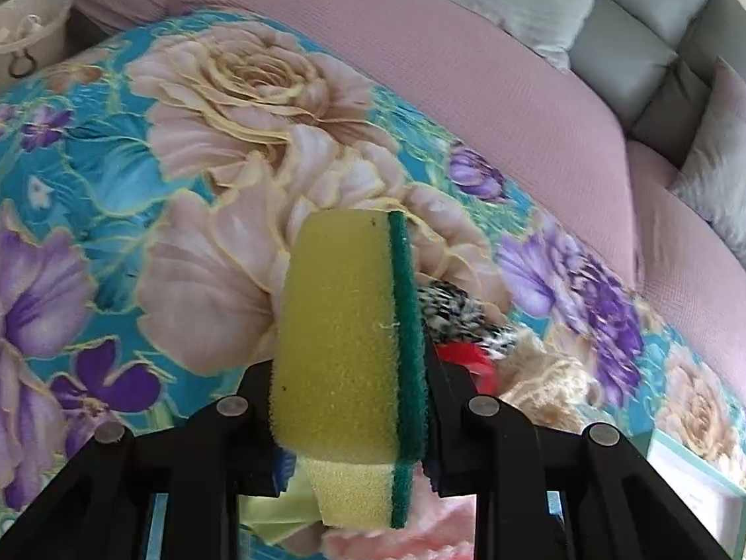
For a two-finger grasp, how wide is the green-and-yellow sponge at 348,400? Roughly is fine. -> approximately 3 cm
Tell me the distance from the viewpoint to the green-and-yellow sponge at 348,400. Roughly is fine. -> approximately 7 cm
